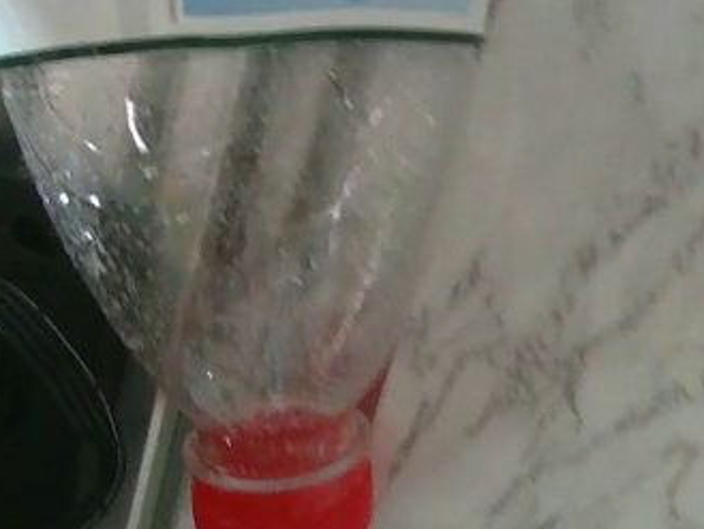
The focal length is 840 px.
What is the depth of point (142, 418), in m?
0.171
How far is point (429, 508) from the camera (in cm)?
15.6
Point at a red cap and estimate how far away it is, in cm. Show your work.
Pixel: (281, 480)
Edge pixels: (192, 506), (373, 486)
Size in pixels = sqrt((373 - 192)**2 + (506 - 486)**2) = 182 px
Actual size ~ 3.0 cm
Depth = focal length * actual size / size in pixels = 840 * 3.0 / 182 = 13.8 cm
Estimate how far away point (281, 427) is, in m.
0.133
